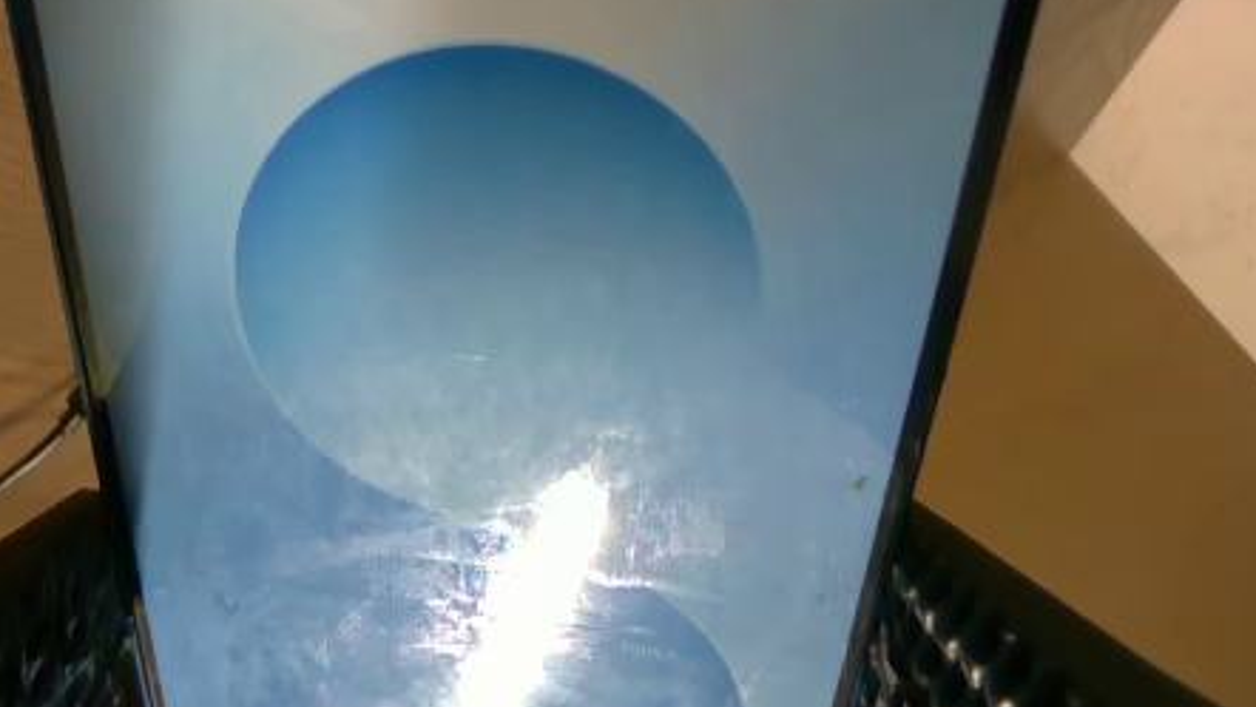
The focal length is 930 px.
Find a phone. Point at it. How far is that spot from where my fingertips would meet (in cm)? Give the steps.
Where the fingertips would meet: at (495, 546), depth ~ 9.5 cm
Phone: at (527, 1), depth ~ 6.9 cm
Ahead = object depth - fingertip depth = 6.9 - 9.5 = -2.6 cm
Right of the fingertips ~ 0.3 cm
Down from the fingertips ~ -5.0 cm
Distance = sqrt(ahead**2 + right**2 + down**2) = sqrt((-2.6)**2 + 0.3**2 + (-5.0)**2) = 5.6 cm
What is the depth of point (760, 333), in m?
0.08
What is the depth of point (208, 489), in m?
0.09
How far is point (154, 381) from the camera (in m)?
0.08
